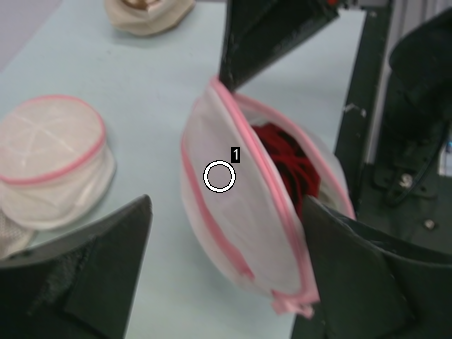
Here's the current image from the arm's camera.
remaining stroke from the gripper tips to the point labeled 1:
2.3 centimeters
